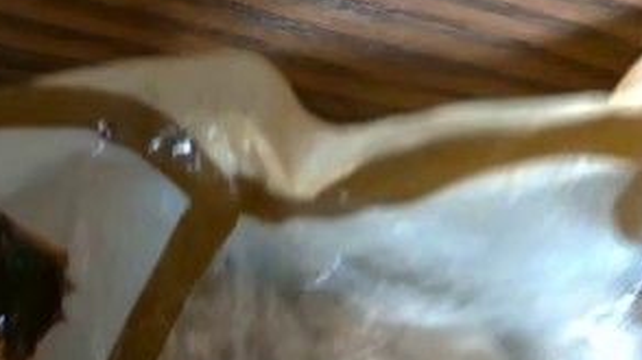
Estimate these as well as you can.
Input: What's the range from the camera to the spot at (370, 297)? A rough figure will do.
Output: 0.09 m
Input: What's the range from the camera to the spot at (464, 236)? A rough figure will do.
Output: 0.09 m
Input: What's the range from the camera to the spot at (263, 81)? A rough figure will do.
Output: 0.08 m
Input: What's the range from the camera to the spot at (20, 252)? A rough figure will do.
Output: 0.08 m
Input: What's the range from the camera to the spot at (391, 238)? A rough figure will do.
Output: 0.09 m
Input: What's the range from the camera to the spot at (258, 127)? A rough figure will do.
Output: 0.08 m
Input: how far away is the spot at (514, 86) from the camera in this shot
A rough figure will do.
Output: 0.09 m
